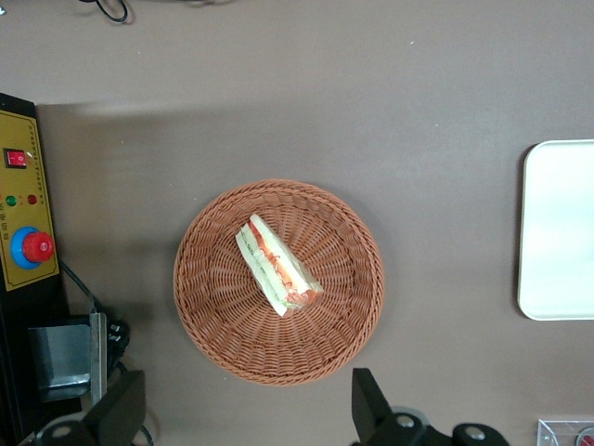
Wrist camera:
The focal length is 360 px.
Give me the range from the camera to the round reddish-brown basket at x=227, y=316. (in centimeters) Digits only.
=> 54.9
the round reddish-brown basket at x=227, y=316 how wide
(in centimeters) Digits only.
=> 29.0
